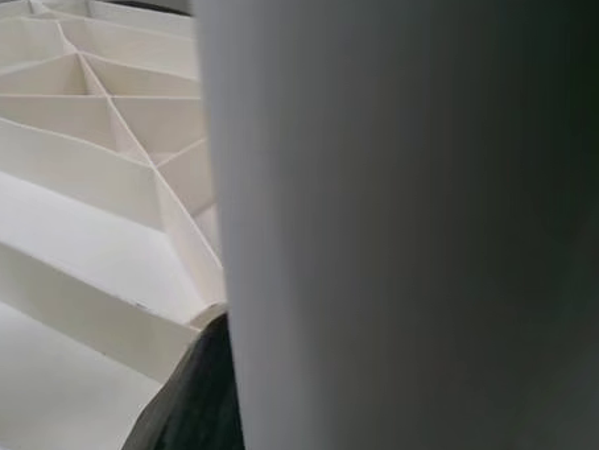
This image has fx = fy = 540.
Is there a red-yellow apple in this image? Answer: no
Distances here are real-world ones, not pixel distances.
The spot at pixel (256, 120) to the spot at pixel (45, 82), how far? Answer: 36.0 cm
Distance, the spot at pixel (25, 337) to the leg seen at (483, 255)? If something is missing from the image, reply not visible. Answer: 20.0 cm
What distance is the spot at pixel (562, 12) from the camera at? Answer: 3.7 cm
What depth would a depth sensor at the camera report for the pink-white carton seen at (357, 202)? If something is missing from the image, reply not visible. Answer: not visible
